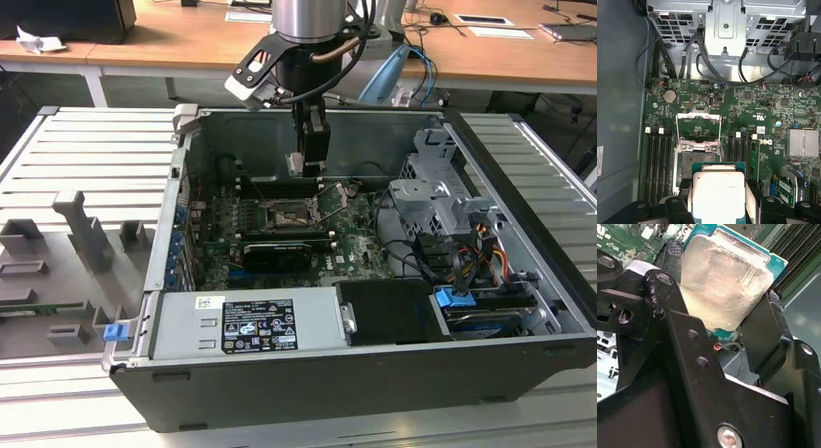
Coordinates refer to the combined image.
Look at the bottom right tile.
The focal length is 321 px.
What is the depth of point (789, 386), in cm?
10.1
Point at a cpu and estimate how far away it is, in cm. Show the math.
Location: (727, 284)
Opposite edges: (682, 258), (758, 302)
Span in the image = √((758 − 682)² + (302 − 258)²) = 88 px
Physical span ≈ 4.1 cm
Distance = focal length × physical span ÷ span in the image = 321 × 4.1 ÷ 88 = 15.0 cm
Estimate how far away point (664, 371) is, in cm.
8.0
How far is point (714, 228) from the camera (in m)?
0.134
